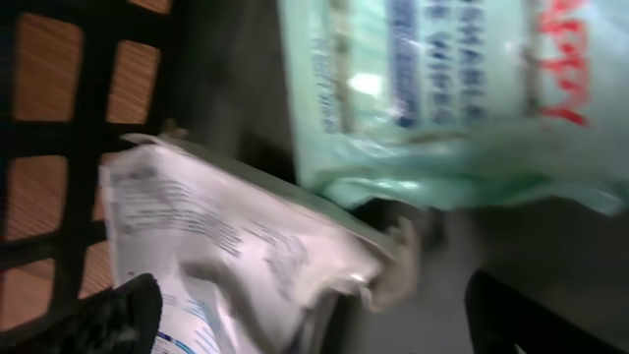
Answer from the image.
Q1. What horizontal-and-vertical displacement aligns the gripper with the white printed packet at <246, 255>, in cm? Round it.
A1. Needs 2 cm left and 1 cm up to point at the white printed packet at <246, 255>.

Q2. Lateral shift needed to align the end effector with the teal packet at <459, 94>, in cm? Round it.
A2. Best guess: 3 cm right.

Q3. Seen from my wrist camera, is the teal packet at <459, 94> above or below my line, and how far, in cm? Round it.
A3. You need 6 cm up.

